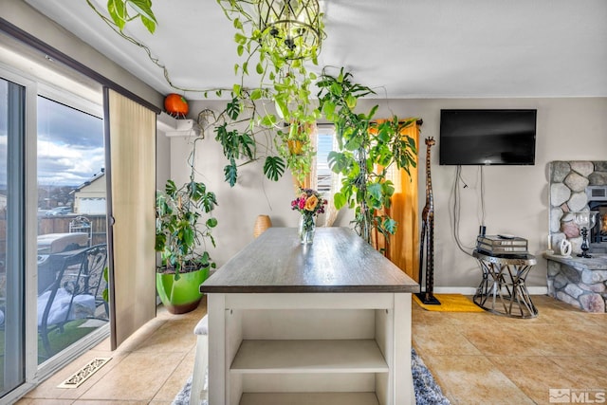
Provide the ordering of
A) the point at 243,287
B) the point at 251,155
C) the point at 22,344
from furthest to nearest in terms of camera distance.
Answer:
the point at 251,155
the point at 22,344
the point at 243,287

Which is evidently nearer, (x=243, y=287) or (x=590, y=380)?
(x=243, y=287)

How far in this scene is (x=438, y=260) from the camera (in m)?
3.23

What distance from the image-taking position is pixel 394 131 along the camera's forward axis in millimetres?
2648

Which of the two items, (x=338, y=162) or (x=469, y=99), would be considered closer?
(x=338, y=162)

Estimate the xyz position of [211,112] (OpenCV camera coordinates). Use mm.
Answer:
(-1057, -1040, 3197)

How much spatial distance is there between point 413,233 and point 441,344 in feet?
3.95

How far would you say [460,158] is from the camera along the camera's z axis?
3.15 m

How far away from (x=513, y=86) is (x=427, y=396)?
3022 millimetres

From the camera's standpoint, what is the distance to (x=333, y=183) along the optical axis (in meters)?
3.18

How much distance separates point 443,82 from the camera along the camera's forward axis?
2.76 meters

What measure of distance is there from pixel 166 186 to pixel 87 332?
1.38m

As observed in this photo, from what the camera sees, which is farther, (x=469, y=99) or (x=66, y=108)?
(x=469, y=99)

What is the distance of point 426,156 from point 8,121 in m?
3.37

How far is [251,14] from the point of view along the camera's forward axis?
1.64 m

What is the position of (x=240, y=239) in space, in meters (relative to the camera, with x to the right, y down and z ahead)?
(-0.74, 0.43, 3.26)

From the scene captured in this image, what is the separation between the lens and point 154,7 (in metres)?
1.65

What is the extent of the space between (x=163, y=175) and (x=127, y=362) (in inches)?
73.5

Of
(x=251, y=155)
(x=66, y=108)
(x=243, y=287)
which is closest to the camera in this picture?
(x=243, y=287)

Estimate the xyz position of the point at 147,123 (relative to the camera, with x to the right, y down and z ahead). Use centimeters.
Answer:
(-138, -69, 244)

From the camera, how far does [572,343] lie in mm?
2199

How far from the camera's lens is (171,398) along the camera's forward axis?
162 cm

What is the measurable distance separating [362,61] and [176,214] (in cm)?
229
